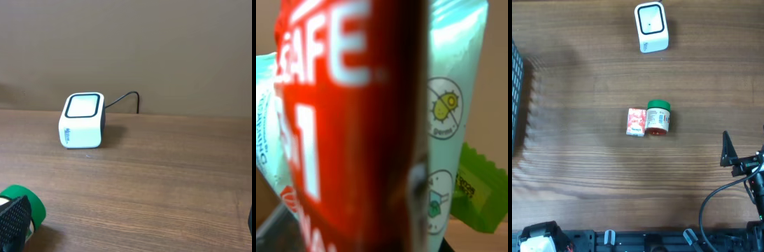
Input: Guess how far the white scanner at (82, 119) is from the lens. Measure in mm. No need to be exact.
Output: That's 486 millimetres.
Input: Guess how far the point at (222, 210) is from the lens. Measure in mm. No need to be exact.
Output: That's 316 millimetres.
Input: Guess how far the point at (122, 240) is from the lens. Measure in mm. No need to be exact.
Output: That's 289 millimetres.
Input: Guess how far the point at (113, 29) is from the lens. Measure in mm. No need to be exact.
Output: That's 565 millimetres.
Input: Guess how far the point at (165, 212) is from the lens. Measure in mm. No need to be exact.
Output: That's 323 millimetres.
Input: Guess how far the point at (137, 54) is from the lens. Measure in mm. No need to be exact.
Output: That's 579 millimetres.
